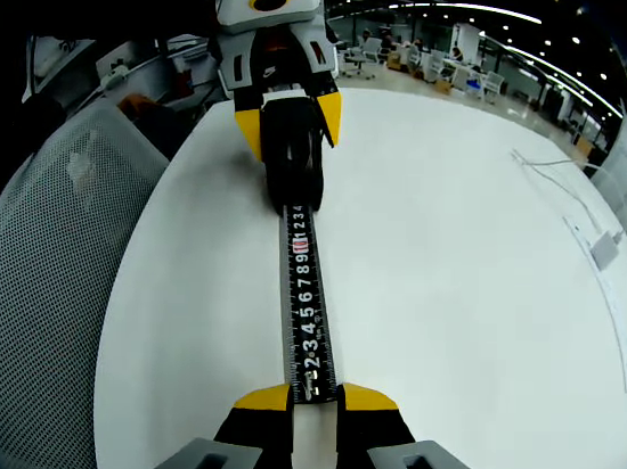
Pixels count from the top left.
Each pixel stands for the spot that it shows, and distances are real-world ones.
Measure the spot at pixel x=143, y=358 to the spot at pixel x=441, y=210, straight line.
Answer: 27.3 centimetres
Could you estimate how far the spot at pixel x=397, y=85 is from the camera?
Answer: 284.3 centimetres
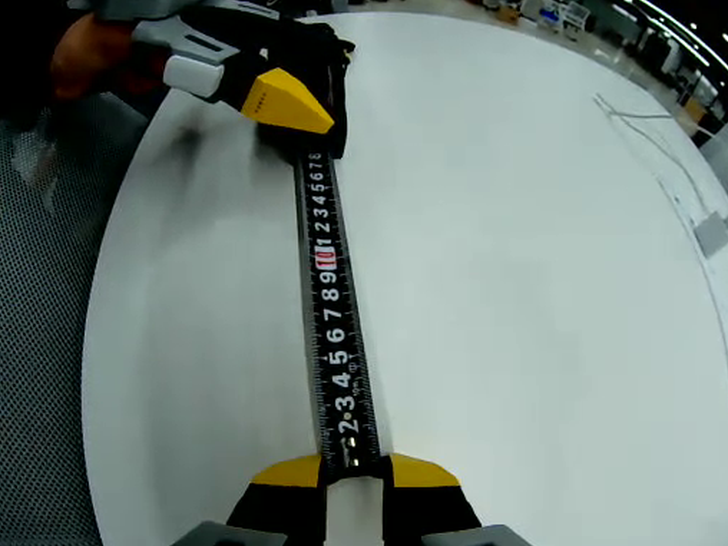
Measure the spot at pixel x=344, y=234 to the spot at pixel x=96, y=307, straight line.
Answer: 17.2 centimetres
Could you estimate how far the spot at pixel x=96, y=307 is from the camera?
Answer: 14.3 centimetres
